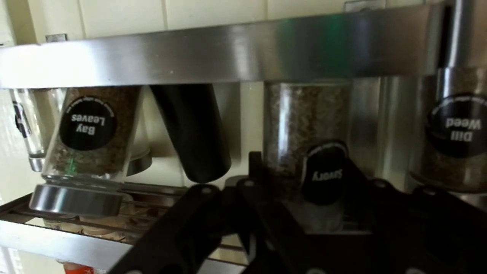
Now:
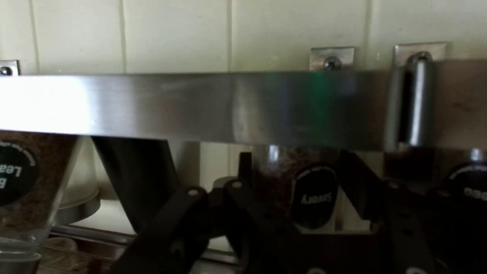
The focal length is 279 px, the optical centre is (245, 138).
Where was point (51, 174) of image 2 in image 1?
[125, 125]
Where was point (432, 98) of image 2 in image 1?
[468, 25]
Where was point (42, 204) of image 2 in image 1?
[121, 150]
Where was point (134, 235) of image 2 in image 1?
[182, 187]
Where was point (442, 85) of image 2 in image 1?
[477, 13]
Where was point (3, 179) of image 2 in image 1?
[92, 127]
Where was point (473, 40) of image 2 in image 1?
out of view
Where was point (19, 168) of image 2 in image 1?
[103, 118]
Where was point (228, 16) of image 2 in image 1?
out of view
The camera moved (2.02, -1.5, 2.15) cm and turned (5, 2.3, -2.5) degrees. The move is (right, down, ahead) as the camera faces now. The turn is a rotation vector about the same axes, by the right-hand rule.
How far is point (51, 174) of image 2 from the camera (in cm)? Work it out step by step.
Match in image 1: (125, 125)
Lens distortion: small
Without the rotation = (125, 125) rotated by (-5, -2.3, 2.5) degrees = (112, 144)
Shift in x = 112 - 51 = 61 px
Pixels from centre = 112 - 245 = -133 px
Depth = (focal length * move right - pixels from centre * move ahead) / shift = (279 * 2.02 - (-133) * 2.15) / 61 = (563.58 - (-285.95)) / 61 = 849.53 / 61 = 13.9 cm
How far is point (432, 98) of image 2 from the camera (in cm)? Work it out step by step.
Match in image 1: (468, 25)
Lens distortion: small
Without the rotation = (468, 25) rotated by (-5, -2.3, 2.5) degrees = (448, 64)
Shift in y = 64 - 98 = -34 px
Pixels from centre = 64 - 138 = -74 px
Depth = (focal length * move down - pixels from centre * move ahead) / shift = (279 * (-1.5) - (-74) * 2.15) / (-34) = (-418.5 - (-159.1)) / (-34) = -259.4 / (-34) = 7.6 cm
